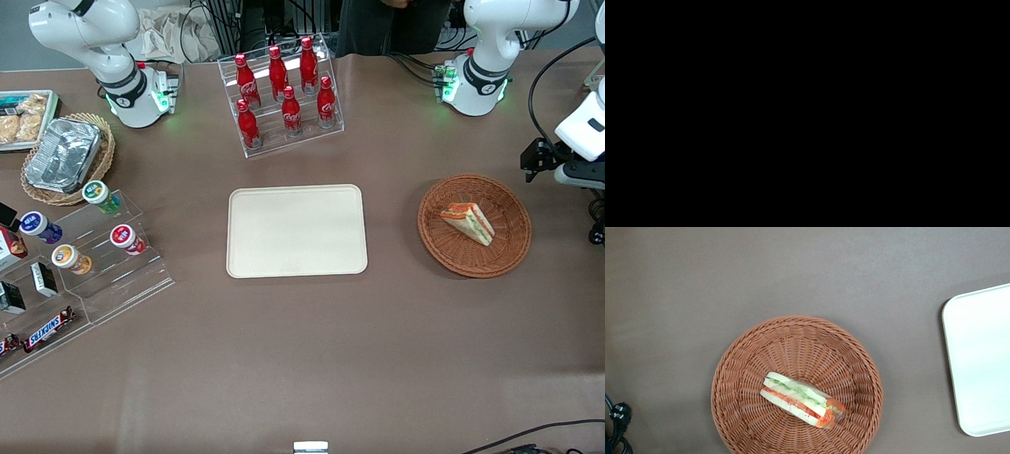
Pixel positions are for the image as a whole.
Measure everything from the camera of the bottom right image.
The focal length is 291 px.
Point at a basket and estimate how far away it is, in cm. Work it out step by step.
Pixel: (743, 404)
Opposite edges: (722, 439), (869, 357)
Apparent size = √((869 - 722)² + (439 - 357)²) = 168 px
Real size ≈ 29.3 cm
Distance from the camera = focal length × real size / apparent size = 291 × 29.3 / 168 = 50.8 cm
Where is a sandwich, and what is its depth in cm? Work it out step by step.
Pixel: (801, 399)
Opposite edges: (793, 415), (810, 386)
Apparent size = √((810 - 793)² + (415 - 386)²) = 34 px
Real size ≈ 5.3 cm
Distance from the camera = focal length × real size / apparent size = 291 × 5.3 / 34 = 45.4 cm
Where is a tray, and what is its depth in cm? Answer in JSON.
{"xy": [986, 359], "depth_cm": 52.1}
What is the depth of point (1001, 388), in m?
0.53
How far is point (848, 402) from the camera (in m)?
0.54
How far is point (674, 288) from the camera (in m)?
0.53
